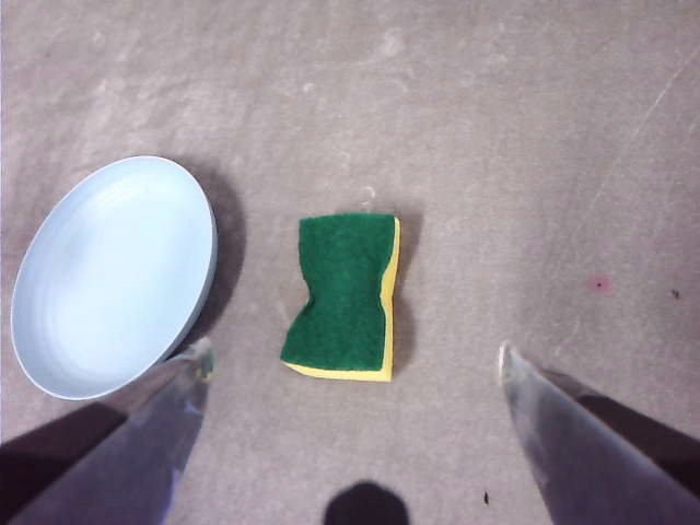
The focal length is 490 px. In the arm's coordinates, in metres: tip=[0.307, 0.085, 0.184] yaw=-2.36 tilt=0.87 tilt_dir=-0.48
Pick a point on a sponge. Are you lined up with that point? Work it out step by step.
Sponge: at (341, 293)
Where the gripper would land if lowered straight down: (457, 433)
Offset right in the picture ≈ -0.059 m
Offset up in the picture ≈ 0.078 m
Picture right, in the arm's axes = (cos(yaw), sin(yaw)) = (cos(-2.36), sin(-2.36)) = (-0.710, -0.704)
Picture up, in the arm's axes = (-sin(yaw), cos(yaw)) = (0.704, -0.710)
Move = offset right · picture right + offset up · picture up = -0.059 · (-0.710, -0.704) + 0.078 · (0.704, -0.710) = (0.097, -0.014) m
Goal = tip + move = (0.307, 0.085) + (0.097, -0.014) = (0.404, 0.071) m
Distance to move = √(0.097² + (-0.014)²) = 0.098 m
Lined up (within 0.02 m)? 0.098 ≥ 0.02, so no
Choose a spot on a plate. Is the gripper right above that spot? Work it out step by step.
Plate: at (113, 275)
Where the gripper would land if lowered straight down: (457, 433)
Offset right in the picture ≈ -0.276 m
Offset up in the picture ≈ 0.133 m
Picture right, in the arm's axes = (cos(yaw), sin(yaw)) = (cos(-2.36), sin(-2.36)) = (-0.710, -0.704)
Picture up, in the arm's axes = (-sin(yaw), cos(yaw)) = (0.704, -0.710)
Move = offset right · picture right + offset up · picture up = -0.276 · (-0.710, -0.704) + 0.133 · (0.704, -0.710) = (0.290, 0.100) m
Goal = tip + move = (0.307, 0.085) + (0.290, 0.100) = (0.597, 0.185) m
Distance to move = √(0.290² + 0.100²) = 0.307 m
Lined up (within 0.02 m)? 0.307 ≥ 0.02, so no
